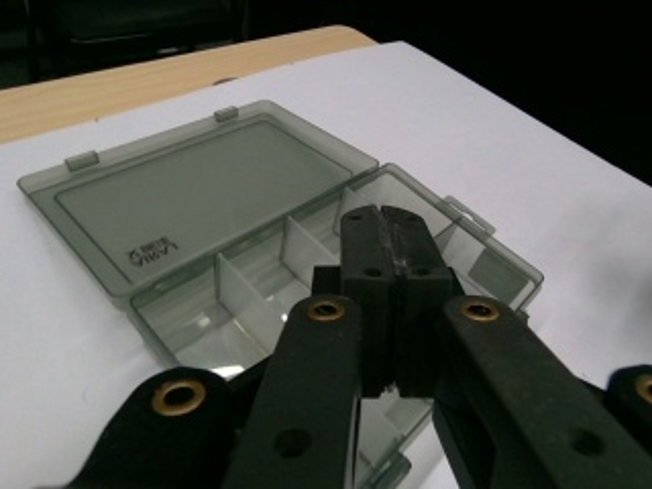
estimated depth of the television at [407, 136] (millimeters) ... Not in this picture.
box pixel ... [225, 219]
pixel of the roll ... Roll not visible.
